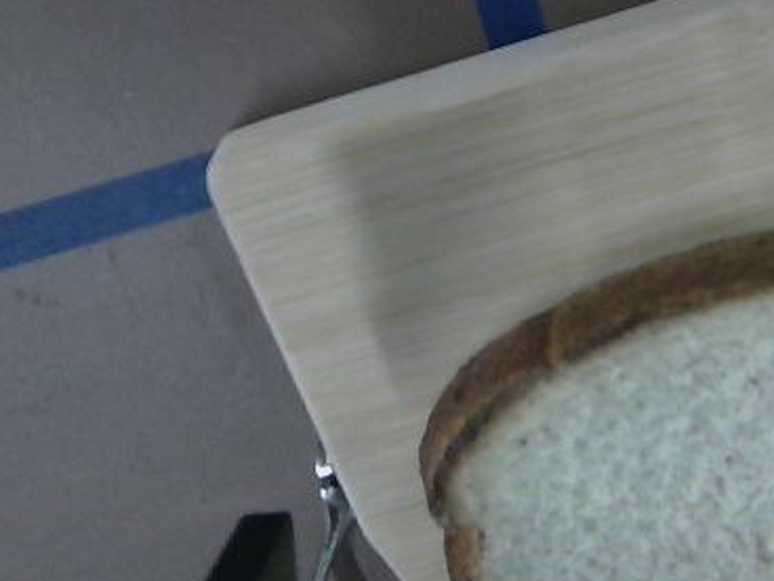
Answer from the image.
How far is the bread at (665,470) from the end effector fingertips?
18mm.
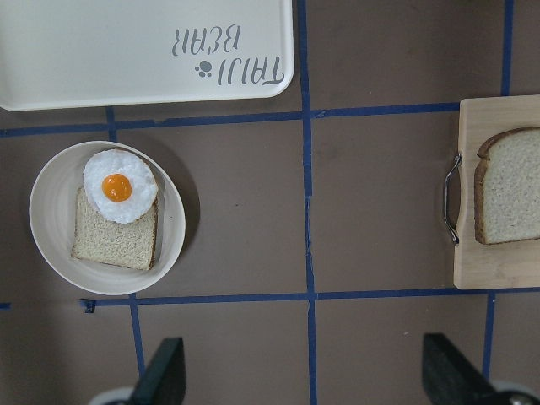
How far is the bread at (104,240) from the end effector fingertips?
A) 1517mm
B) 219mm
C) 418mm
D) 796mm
C)
